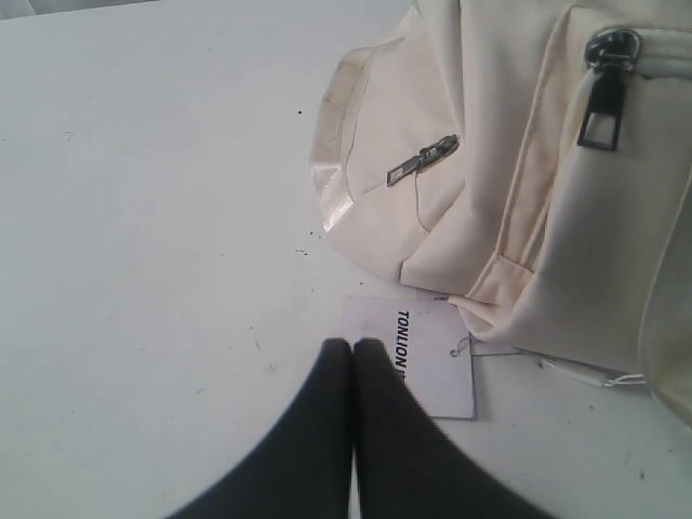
deeper of point (161, 503) and point (375, 50) = point (375, 50)
depth diff point (291, 396) - point (375, 448) = 15.9 centimetres
point (230, 430) distance from viewpoint = 22.5 centimetres
point (598, 394) z-depth = 22.2 centimetres
d(point (598, 394), point (375, 448)) = 18.2 centimetres
Distance (point (291, 396), point (528, 295)) = 11.2 centimetres
camera-to-point (528, 295) distance = 18.2 centimetres
point (375, 50) to point (230, 430) dist = 25.0 centimetres
